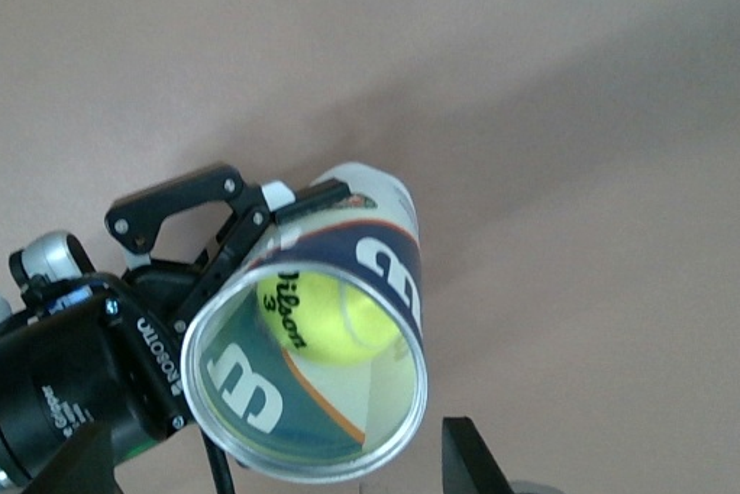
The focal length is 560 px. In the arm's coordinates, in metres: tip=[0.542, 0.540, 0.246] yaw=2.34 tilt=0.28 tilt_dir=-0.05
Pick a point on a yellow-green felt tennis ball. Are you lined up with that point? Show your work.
Yellow-green felt tennis ball: at (333, 316)
Where the gripper would land: (321, 321)
Offset right in the picture ≈ 0.005 m
Offset up in the picture ≈ 0.002 m
Picture right, in the arm's axes = (cos(yaw), sin(yaw)) = (cos(2.34), sin(2.34)) = (-0.696, 0.718)
Picture up, in the arm's axes = (-sin(yaw), cos(yaw)) = (-0.718, -0.696)
Move = offset right * picture right + offset up * picture up = 0.005 * (-0.696, 0.718) + 0.002 * (-0.718, -0.696) = (-0.005, 0.002) m
New position = tip + move = (0.542, 0.540) + (-0.005, 0.002) = (0.537, 0.542) m
Length of the move = sqrt((-0.005)^2 + 0.002^2) = 0.005 m
Lined up (within 0.02 m)? 0.005 < 0.02, so yes
